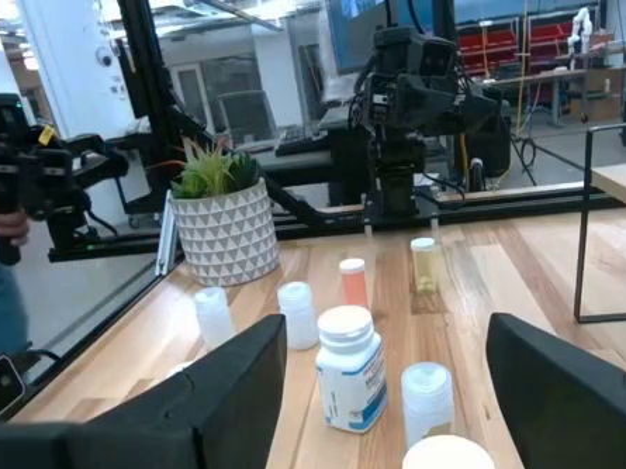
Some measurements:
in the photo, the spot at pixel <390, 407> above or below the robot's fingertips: below
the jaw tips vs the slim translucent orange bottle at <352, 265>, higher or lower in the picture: lower
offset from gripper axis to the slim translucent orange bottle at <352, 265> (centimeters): 0.8 to the left; 12.1 down
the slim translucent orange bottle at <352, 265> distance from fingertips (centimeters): 37.0
